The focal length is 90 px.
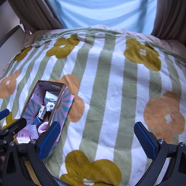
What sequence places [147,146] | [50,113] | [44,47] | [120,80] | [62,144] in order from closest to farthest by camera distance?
[147,146] < [62,144] < [50,113] < [120,80] < [44,47]

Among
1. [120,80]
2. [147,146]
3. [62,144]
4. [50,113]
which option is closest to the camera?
[147,146]

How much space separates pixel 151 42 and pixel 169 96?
1.331ft

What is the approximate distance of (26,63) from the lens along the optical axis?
55.4cm

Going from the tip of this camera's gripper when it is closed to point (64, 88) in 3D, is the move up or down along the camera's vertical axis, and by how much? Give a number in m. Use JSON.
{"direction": "up", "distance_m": 0.060}

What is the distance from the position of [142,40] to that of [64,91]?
1.980 feet

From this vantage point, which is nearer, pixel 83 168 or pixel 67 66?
pixel 83 168

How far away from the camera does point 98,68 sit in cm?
44.4

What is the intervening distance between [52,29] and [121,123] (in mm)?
1113

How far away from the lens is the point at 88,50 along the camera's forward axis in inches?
18.60

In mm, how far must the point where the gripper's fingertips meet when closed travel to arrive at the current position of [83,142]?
240

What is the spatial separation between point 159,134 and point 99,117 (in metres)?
0.284

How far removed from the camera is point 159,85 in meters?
0.339

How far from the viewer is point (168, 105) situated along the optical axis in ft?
1.012

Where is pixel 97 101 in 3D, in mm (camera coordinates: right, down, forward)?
(18, 40, 384)

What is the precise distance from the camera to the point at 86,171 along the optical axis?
0.745 feet

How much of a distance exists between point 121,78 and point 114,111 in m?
0.161

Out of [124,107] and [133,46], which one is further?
[133,46]

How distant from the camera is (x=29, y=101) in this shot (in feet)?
1.059

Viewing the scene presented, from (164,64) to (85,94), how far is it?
1.583 ft

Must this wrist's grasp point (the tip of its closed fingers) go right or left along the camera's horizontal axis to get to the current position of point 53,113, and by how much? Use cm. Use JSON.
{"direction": "left", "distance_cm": 14.5}

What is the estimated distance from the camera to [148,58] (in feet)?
1.331

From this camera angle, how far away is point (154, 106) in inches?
13.02

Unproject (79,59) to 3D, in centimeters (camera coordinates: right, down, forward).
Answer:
(-8.0, -19.4, 47.8)

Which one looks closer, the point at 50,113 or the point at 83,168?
the point at 83,168

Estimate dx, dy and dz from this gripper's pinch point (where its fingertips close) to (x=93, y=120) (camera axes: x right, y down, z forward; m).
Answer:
(-0.004, 0.069, 0.224)

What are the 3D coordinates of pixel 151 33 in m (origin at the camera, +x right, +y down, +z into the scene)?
(0.517, -0.546, 0.515)
